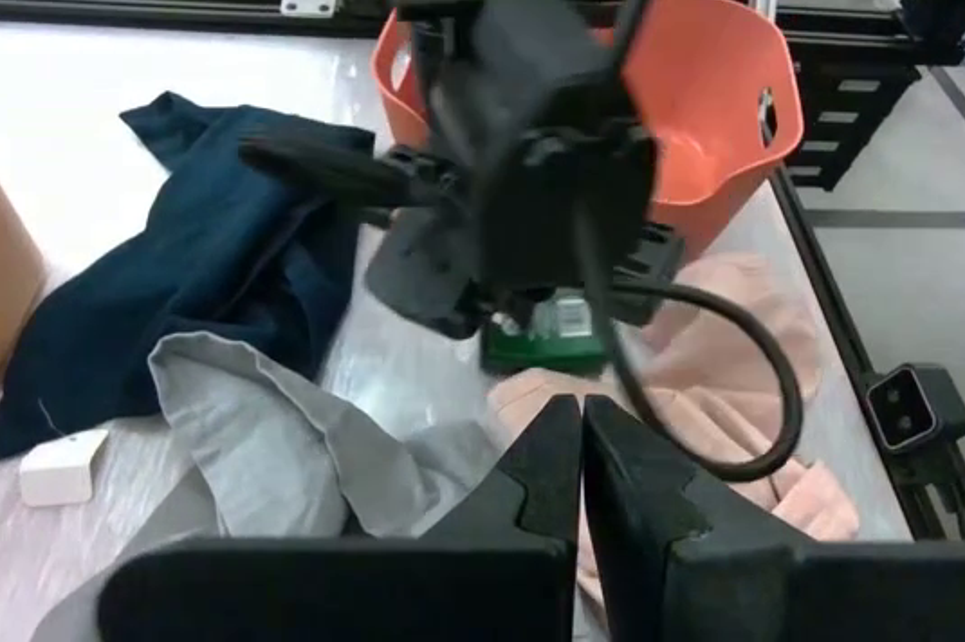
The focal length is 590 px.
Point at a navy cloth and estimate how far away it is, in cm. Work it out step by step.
Location: (235, 265)
Edge pixels: (80, 274), (336, 327)
Span in the image = sqrt((336 - 80)^2 + (327 - 274)^2) = 261 px
Real span ≈ 17.0 cm
Depth = focal length * real span / span in the image = 590 * 17.0 / 261 = 38.4 cm
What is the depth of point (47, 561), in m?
0.302
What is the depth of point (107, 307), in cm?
36.5
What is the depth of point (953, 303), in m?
1.610
